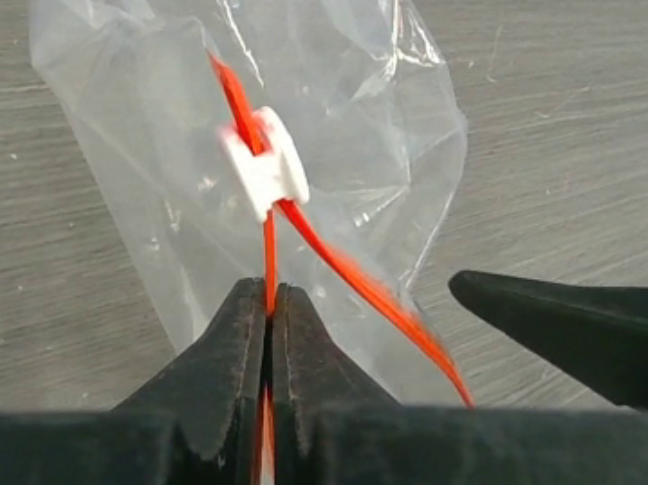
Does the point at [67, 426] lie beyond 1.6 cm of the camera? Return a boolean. True
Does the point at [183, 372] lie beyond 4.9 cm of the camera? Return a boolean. True
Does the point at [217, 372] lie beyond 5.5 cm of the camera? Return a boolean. True
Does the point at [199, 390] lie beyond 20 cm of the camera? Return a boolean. False
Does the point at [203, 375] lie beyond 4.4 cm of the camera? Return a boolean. True
